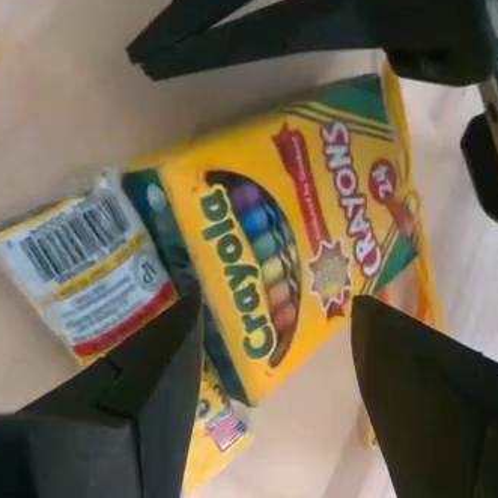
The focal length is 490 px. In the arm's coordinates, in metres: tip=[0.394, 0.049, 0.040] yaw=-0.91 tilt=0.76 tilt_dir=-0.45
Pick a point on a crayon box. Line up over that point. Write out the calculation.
Crayon box: pixel (288, 242)
Where the gripper would land: (220, 297)
Error right in the image: about 0.023 m
Error up in the image: about 0.014 m
Image right, in the arm's axes = (cos(yaw), sin(yaw)) = (cos(-0.91), sin(-0.91)) = (0.614, -0.790)
Image up, in the arm's axes = (-sin(yaw), cos(yaw)) = (0.790, 0.614)
Move = error right * image right + error up * image up = 0.023 * (0.614, -0.790) + 0.014 * (0.790, 0.614) = (0.025, -0.010) m
Goal = tip + move = (0.394, 0.049) + (0.025, -0.010) = (0.419, 0.039) m
Distance to move = sqrt(0.025^2 + (-0.010)^2) = 0.027 m
Lined up before moving (within 0.02 m)? 0.027 >= 0.02, so no
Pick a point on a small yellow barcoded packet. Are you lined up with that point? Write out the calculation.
Small yellow barcoded packet: pixel (83, 276)
Where the gripper would land: (220, 297)
Error right in the image: about -0.029 m
Error up in the image: about 0.006 m
Image right, in the arm's axes = (cos(yaw), sin(yaw)) = (cos(-0.91), sin(-0.91)) = (0.614, -0.790)
Image up, in the arm's axes = (-sin(yaw), cos(yaw)) = (0.790, 0.614)
Move = error right * image right + error up * image up = -0.029 * (0.614, -0.790) + 0.006 * (0.790, 0.614) = (-0.013, 0.027) m
Goal = tip + move = (0.394, 0.049) + (-0.013, 0.027) = (0.381, 0.076) m
Distance to move = sqrt((-0.013)^2 + 0.027^2) = 0.030 m
Lined up (within 0.02 m)? 0.030 >= 0.02, so no
